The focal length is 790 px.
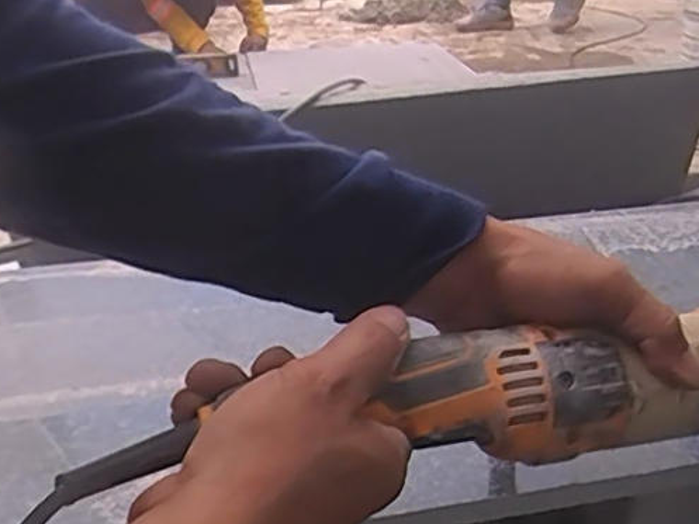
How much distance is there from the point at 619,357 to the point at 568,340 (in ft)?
0.09

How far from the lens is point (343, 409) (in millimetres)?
306

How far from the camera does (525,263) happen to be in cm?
37.2

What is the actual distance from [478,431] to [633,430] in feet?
0.27

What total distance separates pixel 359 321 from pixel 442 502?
157 mm

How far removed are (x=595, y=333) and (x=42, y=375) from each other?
1.347ft

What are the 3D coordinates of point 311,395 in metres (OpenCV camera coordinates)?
(-0.013, 0.051, 0.304)

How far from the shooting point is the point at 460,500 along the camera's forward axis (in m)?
0.45

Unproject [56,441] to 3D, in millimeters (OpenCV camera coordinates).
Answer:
(-183, 114, 520)

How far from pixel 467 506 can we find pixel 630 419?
12.0 cm

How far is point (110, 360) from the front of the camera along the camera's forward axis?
0.61 metres

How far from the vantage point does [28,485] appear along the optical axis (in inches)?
19.08

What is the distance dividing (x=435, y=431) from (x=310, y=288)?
0.09 meters

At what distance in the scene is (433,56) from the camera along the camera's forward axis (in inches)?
90.16

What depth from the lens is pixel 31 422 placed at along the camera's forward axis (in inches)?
21.27

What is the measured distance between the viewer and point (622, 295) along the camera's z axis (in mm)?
364

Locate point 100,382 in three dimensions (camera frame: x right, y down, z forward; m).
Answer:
(-0.174, 0.086, 0.577)

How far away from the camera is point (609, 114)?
150.1cm
